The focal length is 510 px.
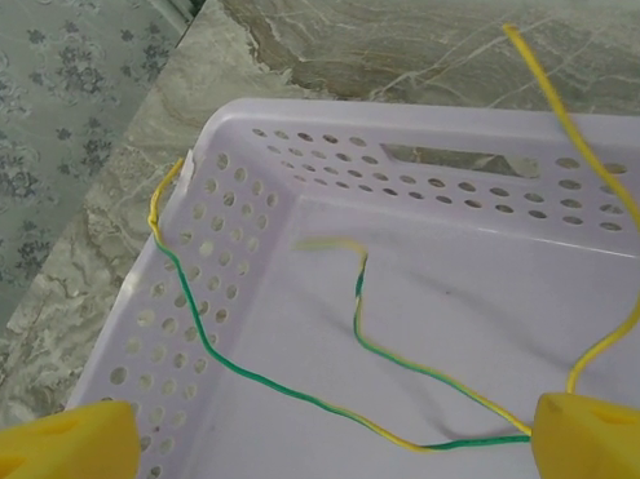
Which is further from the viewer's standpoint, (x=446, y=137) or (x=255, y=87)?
(x=255, y=87)

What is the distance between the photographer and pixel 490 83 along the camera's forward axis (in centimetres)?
29.0

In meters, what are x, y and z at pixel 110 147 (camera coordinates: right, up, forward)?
(-0.214, 0.094, 0.516)

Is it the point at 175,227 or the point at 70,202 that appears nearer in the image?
the point at 175,227

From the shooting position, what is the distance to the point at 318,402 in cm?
25.7

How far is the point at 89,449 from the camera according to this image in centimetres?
8.0

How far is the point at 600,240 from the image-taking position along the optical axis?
8.65 inches

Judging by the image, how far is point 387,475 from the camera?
230mm

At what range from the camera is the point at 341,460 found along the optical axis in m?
0.243

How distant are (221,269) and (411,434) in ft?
0.451

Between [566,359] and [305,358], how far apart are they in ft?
0.421

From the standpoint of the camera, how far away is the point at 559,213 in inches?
8.52

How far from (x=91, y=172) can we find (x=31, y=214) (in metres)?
0.069

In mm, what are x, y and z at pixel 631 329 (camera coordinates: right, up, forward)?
(129, -38, 206)

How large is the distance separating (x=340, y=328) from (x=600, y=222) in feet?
0.441

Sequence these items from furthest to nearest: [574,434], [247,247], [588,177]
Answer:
[247,247]
[588,177]
[574,434]

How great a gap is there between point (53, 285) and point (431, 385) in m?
0.317

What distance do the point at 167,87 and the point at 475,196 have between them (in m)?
0.315

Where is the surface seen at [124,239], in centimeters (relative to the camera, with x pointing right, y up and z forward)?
(-14.9, 0.0, 38.7)

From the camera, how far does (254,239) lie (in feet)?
1.014

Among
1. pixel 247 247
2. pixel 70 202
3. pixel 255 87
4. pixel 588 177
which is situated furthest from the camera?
pixel 70 202

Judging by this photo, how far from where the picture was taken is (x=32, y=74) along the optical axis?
1.442 ft

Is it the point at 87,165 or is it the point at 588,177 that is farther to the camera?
the point at 87,165
